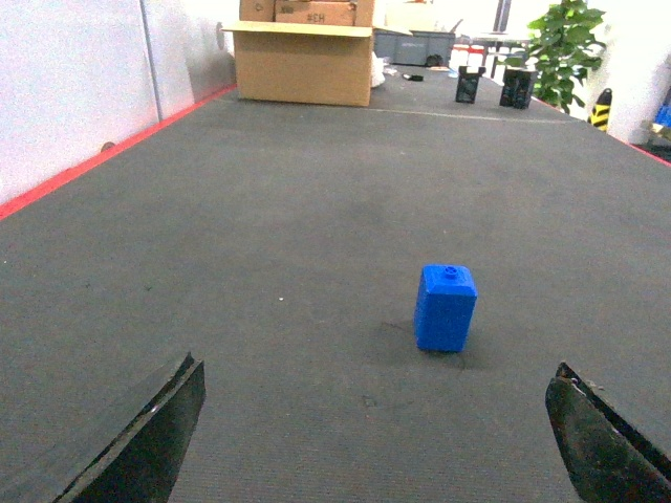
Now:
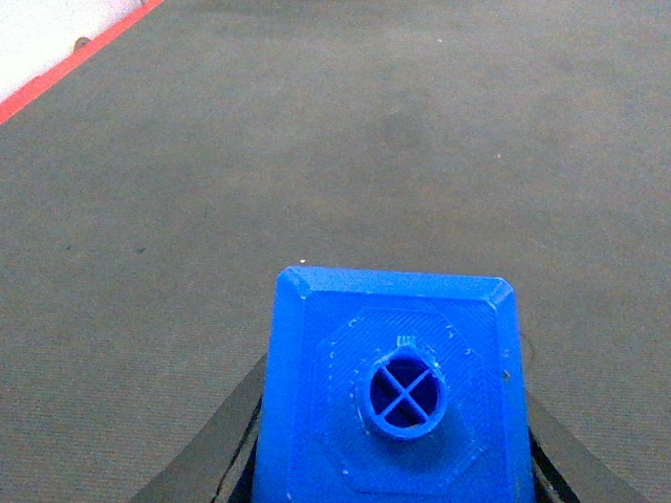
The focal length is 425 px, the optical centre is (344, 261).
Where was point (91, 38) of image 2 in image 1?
[116, 143]
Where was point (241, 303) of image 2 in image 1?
[229, 325]
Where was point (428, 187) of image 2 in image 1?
[386, 251]
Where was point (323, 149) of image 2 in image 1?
[303, 224]
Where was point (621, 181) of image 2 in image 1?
[540, 251]
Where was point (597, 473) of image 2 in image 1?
on the gripper
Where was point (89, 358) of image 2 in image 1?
[100, 361]
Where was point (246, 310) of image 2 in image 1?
[233, 330]
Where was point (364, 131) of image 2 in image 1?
[337, 212]
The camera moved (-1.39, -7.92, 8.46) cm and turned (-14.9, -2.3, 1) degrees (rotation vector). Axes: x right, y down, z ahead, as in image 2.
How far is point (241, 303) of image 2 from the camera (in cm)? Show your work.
In image 1: (229, 325)
Lens distortion: small
Corrected for the turn = (229, 325) rotated by (14.9, 2.3, -1) degrees = (248, 216)
Disparity in y = 216 - 303 = -87 px
Pixels from centre = 216 - 261 = -45 px
Depth = (focal length · move down - pixels from centre · move ahead) / disparity = (425 · (-7.92) - (-45) · 8.46) / (-87) = (-3366 - (-380.7)) / (-87) = -2985.3 / (-87) = 34.3 cm
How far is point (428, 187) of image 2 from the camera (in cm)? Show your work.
In image 1: (386, 251)
Lens distortion: small
Corrected for the turn = (386, 251) rotated by (14.9, 2.3, -1) degrees = (404, 136)
Disparity in y = 136 - 187 = -51 px
Pixels from centre = 136 - 261 = -125 px
Depth = (focal length · move down - pixels from centre · move ahead) / disparity = (425 · (-7.92) - (-125) · 8.46) / (-51) = (-3366 - (-1057.5)) / (-51) = -2308.5 / (-51) = 45.3 cm
